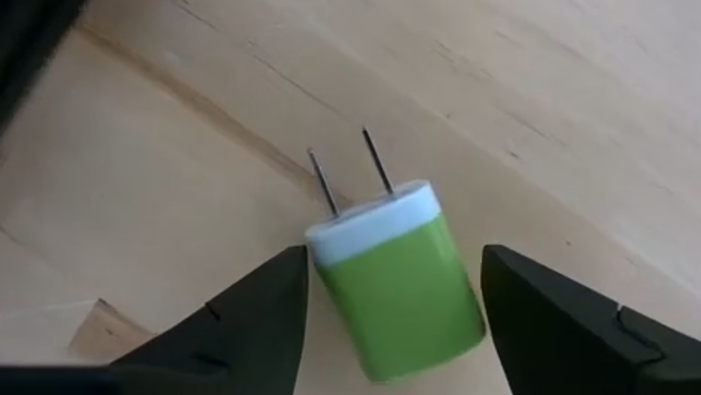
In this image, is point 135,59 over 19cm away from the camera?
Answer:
no
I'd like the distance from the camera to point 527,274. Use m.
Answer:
0.088m
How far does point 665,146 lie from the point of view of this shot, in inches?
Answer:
4.8in
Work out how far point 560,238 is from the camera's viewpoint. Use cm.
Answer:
12.4cm
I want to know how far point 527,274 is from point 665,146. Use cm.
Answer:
6.4cm
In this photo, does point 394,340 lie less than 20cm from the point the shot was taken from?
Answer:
yes
